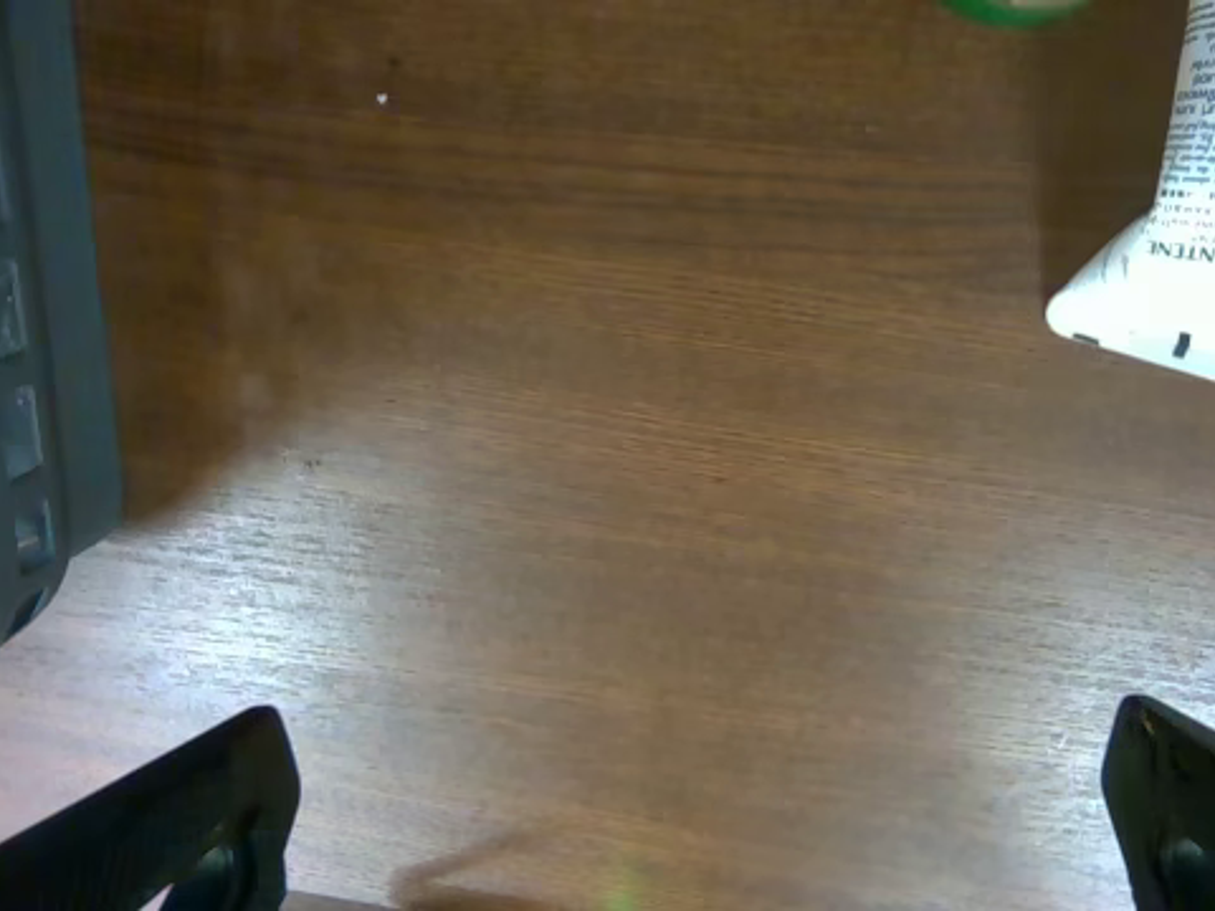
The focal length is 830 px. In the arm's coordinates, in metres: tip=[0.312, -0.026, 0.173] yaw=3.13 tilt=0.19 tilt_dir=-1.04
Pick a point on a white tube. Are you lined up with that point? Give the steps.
White tube: at (1206, 292)
Where the gripper would land: (759, 398)
Offset right in the picture ≈ 0.113 m
Offset up in the picture ≈ 0.041 m
Picture right, in the arm's axes = (cos(yaw), sin(yaw)) = (cos(3.13), sin(3.13)) = (-1.000, 0.012)
Picture up, in the arm's axes = (-sin(yaw), cos(yaw)) = (-0.012, -1.000)
Move = offset right · picture right + offset up · picture up = 0.113 · (-1.000, 0.012) + 0.041 · (-0.012, -1.000) = (-0.113, -0.040) m
New position = tip + move = (0.312, -0.026) + (-0.113, -0.040) = (0.199, -0.066) m
Distance to move = √((-0.113)² + (-0.040)²) = 0.120 m
Lined up (within 0.02 m)? 0.120 ≥ 0.02, so no
